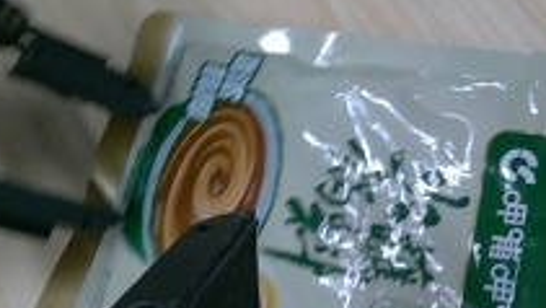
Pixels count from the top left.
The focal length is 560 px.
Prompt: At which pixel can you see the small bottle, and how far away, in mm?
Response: I don't see the small bottle anywhere in the frame.

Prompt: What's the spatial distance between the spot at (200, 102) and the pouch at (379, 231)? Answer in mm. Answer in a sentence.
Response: I'd say 80 millimetres.

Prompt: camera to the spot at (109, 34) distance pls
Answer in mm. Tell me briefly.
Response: Looks like 249 millimetres.

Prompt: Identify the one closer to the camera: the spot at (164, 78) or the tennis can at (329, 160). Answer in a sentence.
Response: The camera can't see the tennis can from here.

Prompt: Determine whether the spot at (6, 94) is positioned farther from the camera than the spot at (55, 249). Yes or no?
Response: Yes

